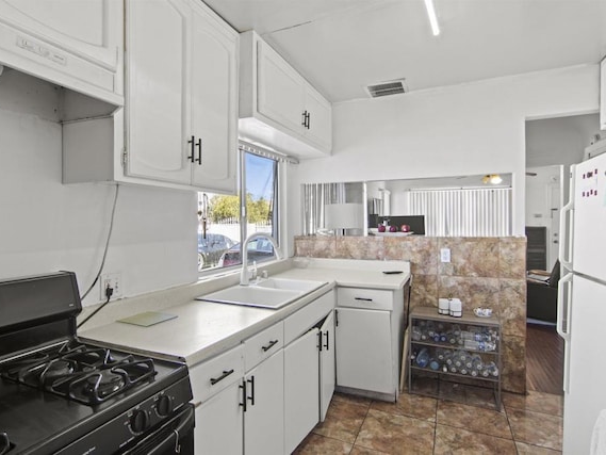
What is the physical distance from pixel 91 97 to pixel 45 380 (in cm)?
96

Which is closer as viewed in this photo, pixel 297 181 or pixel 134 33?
pixel 134 33

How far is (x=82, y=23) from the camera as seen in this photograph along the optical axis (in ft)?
3.88

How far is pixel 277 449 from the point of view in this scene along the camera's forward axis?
1.79m

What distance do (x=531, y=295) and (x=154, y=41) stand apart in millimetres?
4664

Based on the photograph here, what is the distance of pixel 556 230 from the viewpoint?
4.98m

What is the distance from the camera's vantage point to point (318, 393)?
7.54ft

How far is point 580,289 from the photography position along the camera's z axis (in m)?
1.85

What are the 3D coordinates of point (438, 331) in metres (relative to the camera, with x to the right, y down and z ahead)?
(1.07, 0.82, 2.99)

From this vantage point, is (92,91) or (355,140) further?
(355,140)

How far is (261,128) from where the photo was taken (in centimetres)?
241

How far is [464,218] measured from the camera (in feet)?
9.87

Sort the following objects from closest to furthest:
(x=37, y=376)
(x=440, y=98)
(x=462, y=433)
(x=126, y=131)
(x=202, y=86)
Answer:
(x=37, y=376) < (x=126, y=131) < (x=202, y=86) < (x=462, y=433) < (x=440, y=98)

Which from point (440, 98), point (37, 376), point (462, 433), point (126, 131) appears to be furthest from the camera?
point (440, 98)

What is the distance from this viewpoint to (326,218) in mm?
3462

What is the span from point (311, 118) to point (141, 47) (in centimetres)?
169

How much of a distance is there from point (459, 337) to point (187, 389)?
7.64ft

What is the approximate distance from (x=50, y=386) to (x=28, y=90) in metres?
1.05

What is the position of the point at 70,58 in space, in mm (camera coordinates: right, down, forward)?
(-724, -528, 1141)

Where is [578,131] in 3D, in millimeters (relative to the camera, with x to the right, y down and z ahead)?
(3198, -1114, 4450)

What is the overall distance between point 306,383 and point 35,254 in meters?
1.47

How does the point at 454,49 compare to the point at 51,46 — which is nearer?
the point at 51,46

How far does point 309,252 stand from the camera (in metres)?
3.50
